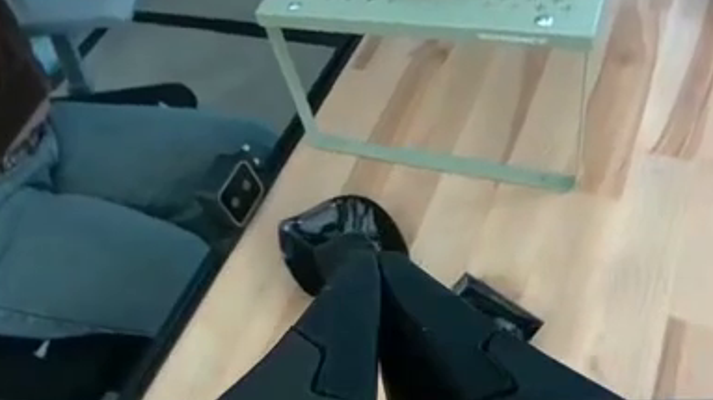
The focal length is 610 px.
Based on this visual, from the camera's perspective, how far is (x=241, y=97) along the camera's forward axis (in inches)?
75.53

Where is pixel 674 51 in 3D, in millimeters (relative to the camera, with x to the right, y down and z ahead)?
(270, -127, 519)

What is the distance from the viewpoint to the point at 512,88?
0.535 meters

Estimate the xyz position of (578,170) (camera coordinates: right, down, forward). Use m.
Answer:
(0.169, -0.023, 0.471)

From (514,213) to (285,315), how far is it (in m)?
0.189

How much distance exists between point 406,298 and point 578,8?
1.064 feet

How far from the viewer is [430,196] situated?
0.489 m

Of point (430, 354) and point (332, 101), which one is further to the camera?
point (332, 101)

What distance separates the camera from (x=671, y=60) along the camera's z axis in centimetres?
51.3

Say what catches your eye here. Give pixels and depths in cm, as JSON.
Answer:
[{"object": "leaf dish", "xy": [334, 231], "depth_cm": 46.1}]

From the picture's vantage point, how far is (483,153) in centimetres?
50.2

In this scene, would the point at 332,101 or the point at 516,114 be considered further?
the point at 332,101

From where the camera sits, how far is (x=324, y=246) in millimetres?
456

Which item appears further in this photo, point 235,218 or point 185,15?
point 185,15

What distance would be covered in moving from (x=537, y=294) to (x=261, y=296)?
203 millimetres

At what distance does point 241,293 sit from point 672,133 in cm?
35.6

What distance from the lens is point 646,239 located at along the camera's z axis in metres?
0.427

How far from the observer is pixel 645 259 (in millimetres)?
419
